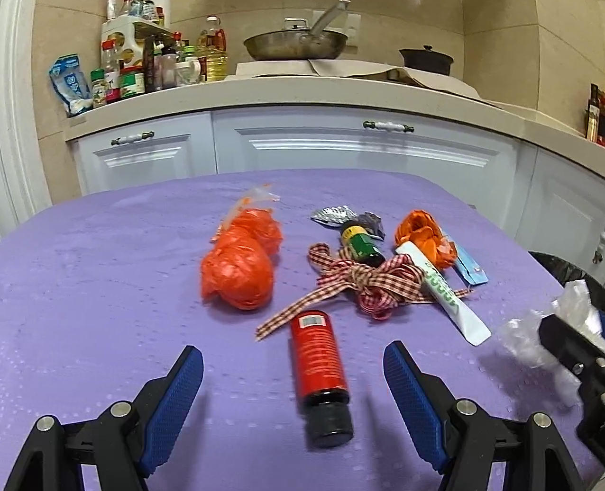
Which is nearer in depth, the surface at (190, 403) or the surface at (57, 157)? surface at (190, 403)
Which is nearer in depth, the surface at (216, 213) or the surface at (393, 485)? surface at (393, 485)
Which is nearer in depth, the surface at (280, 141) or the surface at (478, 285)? surface at (478, 285)
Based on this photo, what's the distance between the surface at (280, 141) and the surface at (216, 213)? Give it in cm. 36
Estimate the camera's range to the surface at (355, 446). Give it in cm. 11
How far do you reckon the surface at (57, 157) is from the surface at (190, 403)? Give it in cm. 79
